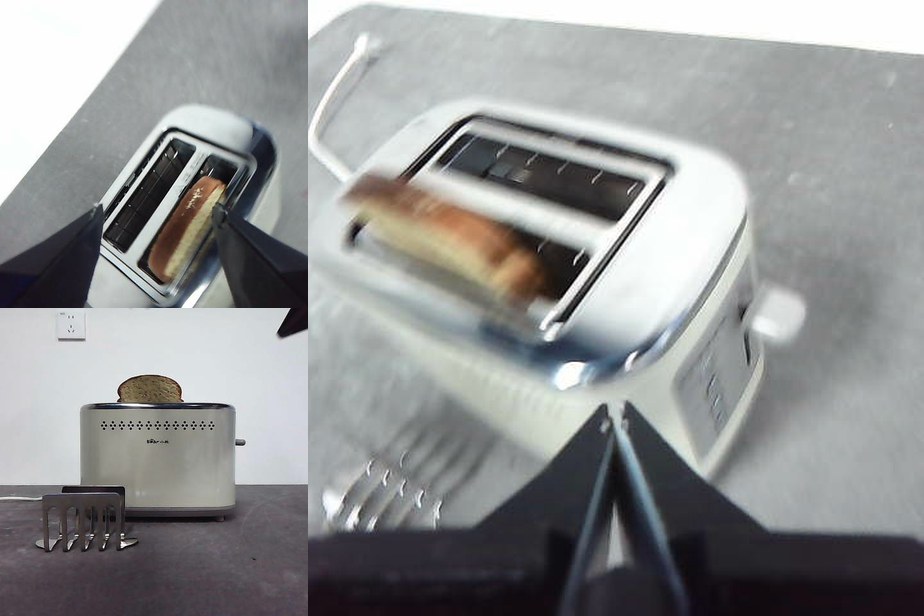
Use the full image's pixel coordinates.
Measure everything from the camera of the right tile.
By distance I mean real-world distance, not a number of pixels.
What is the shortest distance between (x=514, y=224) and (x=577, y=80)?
1.474 feet

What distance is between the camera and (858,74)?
576 mm

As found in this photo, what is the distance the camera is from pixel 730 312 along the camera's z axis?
28.8 centimetres

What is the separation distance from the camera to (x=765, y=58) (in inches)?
24.69

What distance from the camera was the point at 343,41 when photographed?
0.895 meters

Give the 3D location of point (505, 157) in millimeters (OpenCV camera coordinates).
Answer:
(-65, -89, 341)

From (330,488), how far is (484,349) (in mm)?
269

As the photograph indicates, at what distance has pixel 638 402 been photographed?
0.261 m

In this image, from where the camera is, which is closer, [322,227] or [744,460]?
[322,227]

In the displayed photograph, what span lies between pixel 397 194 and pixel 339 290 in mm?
74

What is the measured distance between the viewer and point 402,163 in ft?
1.169

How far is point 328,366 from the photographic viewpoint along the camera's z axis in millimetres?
521

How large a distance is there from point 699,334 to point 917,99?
1.368ft

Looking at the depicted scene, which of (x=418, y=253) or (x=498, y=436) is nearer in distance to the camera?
(x=418, y=253)

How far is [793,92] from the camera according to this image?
58.4 centimetres

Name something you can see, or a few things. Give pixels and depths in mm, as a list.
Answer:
- toaster [580,276]: 269 mm
- button [774,312]: 290 mm
- slice [453,244]: 269 mm

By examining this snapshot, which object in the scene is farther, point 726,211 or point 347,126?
point 347,126

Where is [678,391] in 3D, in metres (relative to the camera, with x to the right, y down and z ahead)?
(0.029, 0.039, 0.273)
